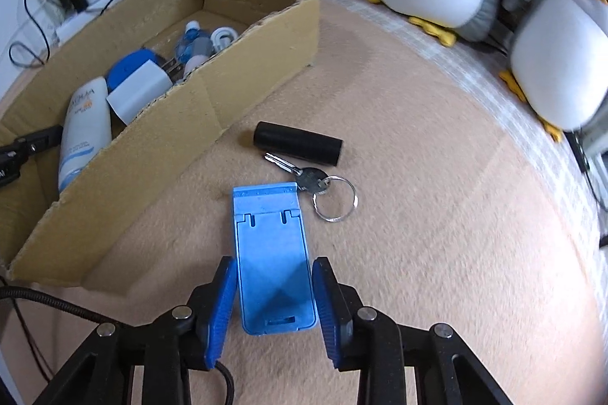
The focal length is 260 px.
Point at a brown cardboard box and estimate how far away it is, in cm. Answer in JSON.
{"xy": [52, 240], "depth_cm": 9.3}
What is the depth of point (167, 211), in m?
0.15
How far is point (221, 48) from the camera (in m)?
0.16
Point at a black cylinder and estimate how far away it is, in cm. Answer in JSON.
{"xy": [271, 137], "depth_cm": 14.7}
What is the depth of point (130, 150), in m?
0.11
